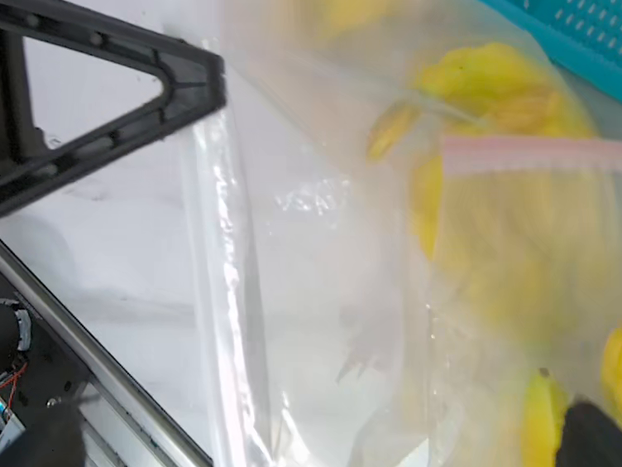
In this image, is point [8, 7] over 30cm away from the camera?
Nope.

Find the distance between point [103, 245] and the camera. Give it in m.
Approx. 0.550m.

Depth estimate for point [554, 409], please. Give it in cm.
Approx. 32.3cm.

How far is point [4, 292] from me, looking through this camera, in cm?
Approx. 56.9cm.

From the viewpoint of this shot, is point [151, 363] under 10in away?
Nope.

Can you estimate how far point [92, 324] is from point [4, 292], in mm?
Approx. 105mm.

